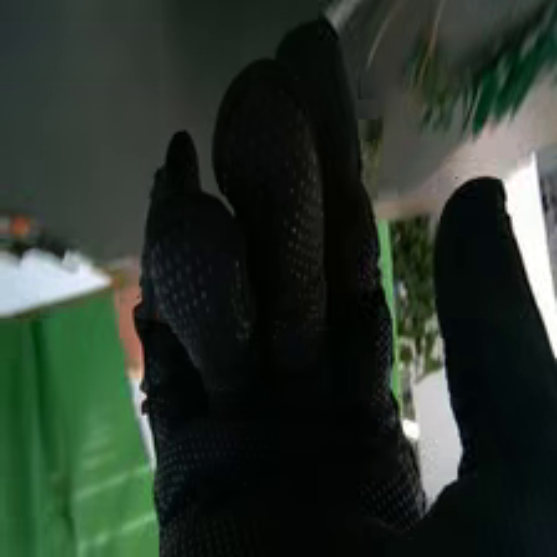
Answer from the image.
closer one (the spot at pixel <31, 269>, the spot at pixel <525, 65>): spot at pixel <525, 65>
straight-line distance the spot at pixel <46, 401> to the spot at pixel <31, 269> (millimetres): 896
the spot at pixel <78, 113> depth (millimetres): 131
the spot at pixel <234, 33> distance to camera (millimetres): 119
